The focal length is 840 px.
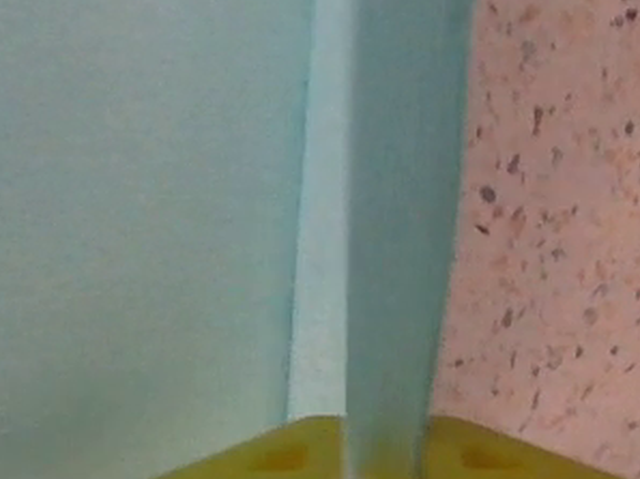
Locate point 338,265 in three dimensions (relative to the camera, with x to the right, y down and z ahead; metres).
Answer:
(0.003, 0.004, 0.126)

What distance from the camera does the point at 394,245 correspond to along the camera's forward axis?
0.412ft

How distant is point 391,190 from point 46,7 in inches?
2.11

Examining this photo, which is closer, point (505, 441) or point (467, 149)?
point (505, 441)

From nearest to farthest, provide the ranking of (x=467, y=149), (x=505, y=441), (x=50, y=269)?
(x=505, y=441) → (x=50, y=269) → (x=467, y=149)

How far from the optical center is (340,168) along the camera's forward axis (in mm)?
123

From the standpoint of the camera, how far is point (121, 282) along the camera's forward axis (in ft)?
0.375

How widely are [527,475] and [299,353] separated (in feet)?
0.182

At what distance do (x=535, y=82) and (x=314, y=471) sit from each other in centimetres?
8.4

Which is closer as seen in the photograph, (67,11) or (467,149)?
(67,11)

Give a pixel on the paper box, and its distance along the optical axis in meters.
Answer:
(1,160), 0.104 meters

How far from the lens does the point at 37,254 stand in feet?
0.356

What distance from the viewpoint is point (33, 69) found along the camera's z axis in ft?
0.340

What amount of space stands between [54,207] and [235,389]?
3.7 centimetres

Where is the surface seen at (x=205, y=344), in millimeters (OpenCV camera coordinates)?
(-16, 14, 121)

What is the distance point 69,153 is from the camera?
108mm

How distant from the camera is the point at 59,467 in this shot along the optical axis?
116mm

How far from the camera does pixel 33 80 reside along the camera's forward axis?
0.104 metres
